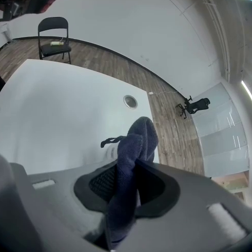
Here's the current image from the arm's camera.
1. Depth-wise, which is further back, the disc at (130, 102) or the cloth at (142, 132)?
the disc
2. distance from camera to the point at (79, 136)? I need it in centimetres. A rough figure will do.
17 centimetres
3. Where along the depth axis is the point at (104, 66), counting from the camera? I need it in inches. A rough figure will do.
55 inches
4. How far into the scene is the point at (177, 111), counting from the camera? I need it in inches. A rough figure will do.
92 inches
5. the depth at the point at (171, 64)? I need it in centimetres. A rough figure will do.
194 centimetres
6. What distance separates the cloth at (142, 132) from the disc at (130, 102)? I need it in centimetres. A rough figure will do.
21 centimetres
